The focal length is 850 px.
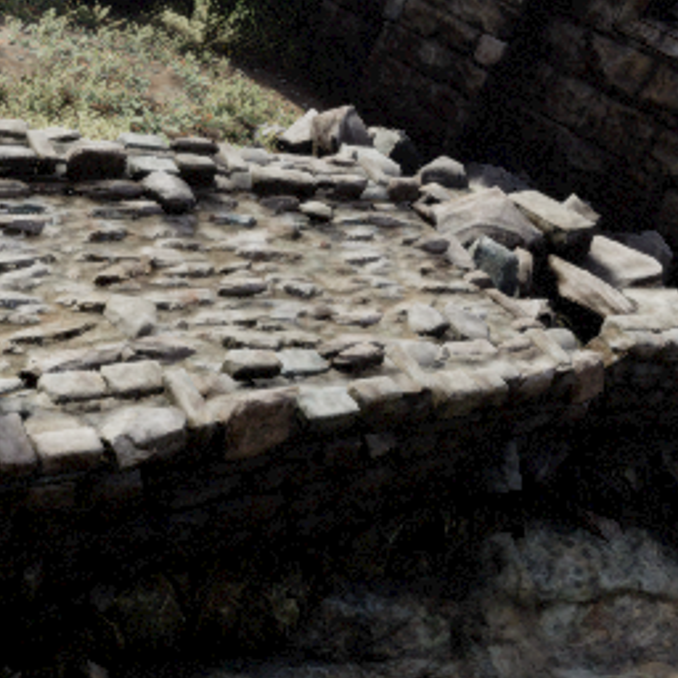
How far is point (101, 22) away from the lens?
26.3 ft

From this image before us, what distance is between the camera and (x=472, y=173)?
24.6ft

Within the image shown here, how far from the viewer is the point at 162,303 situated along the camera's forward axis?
3637 mm

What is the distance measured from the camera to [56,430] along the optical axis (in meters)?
2.69

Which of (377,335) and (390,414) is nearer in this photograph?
(390,414)

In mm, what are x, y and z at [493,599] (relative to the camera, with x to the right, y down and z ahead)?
(738, 1207, 4349)

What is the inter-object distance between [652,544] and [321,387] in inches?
102

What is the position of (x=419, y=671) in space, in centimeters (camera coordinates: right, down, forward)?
(33, 135, 385)

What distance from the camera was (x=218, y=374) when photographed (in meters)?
3.33

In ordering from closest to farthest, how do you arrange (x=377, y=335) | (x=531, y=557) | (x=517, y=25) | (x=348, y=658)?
(x=348, y=658) → (x=377, y=335) → (x=531, y=557) → (x=517, y=25)

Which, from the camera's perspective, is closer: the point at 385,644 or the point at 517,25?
the point at 385,644

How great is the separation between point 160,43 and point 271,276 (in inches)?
199

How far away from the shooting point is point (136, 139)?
4.35 meters

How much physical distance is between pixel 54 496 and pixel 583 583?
2.92m

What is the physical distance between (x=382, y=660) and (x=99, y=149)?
2621 millimetres

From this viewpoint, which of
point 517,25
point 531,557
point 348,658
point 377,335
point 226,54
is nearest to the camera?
point 348,658

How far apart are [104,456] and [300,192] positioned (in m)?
2.49

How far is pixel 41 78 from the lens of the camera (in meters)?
6.39

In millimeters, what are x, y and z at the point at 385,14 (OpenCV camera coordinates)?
(474, -3388, 8362)

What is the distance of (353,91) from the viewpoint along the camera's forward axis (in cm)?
887

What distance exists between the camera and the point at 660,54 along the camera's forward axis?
296 inches

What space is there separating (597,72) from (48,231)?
6007 mm

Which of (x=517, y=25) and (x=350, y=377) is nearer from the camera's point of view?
(x=350, y=377)
